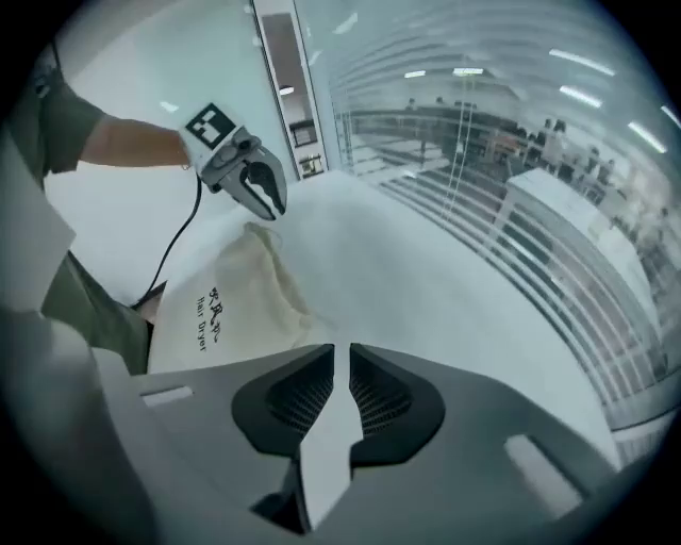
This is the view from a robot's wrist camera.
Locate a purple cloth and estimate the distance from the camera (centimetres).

I can't spot any purple cloth.

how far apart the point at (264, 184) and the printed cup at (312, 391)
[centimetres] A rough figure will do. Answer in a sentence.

I don't see any printed cup in this image.

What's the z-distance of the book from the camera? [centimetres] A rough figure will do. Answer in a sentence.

I can't answer that: there isn't a book in the photo.

